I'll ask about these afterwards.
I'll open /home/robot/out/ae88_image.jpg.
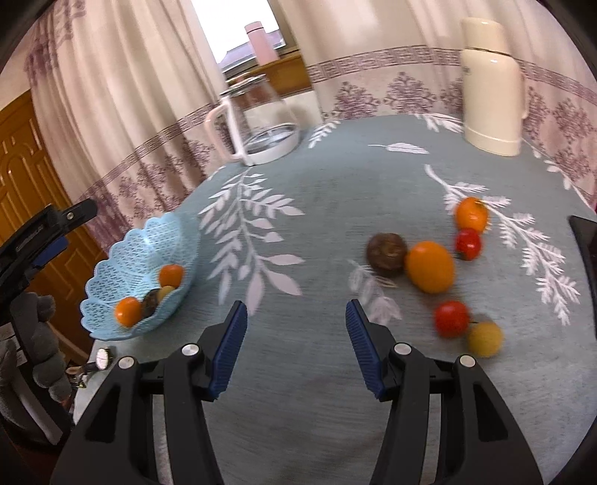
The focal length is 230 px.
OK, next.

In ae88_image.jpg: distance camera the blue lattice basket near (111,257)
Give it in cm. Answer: 28.4 cm
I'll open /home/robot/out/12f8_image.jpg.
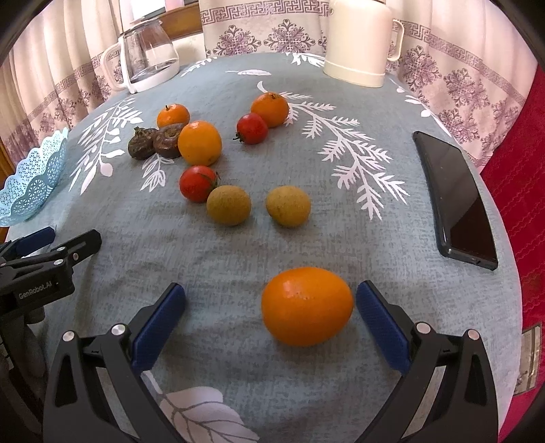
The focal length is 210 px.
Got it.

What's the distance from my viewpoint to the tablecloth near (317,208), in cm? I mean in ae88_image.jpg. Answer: 29.2 cm
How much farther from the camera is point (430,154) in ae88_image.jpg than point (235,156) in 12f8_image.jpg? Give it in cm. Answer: 12.3 cm
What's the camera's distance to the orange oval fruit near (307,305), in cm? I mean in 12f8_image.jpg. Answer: 7.6 cm
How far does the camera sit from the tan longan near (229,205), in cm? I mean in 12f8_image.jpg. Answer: 12.4 cm
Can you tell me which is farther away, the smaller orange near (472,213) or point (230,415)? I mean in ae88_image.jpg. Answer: the smaller orange near (472,213)
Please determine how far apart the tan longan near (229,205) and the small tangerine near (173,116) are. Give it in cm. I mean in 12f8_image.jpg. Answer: 15.3 cm
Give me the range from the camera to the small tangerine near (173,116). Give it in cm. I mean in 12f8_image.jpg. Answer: 19.2 cm
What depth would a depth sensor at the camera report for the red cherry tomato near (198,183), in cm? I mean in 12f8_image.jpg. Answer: 13.6 cm
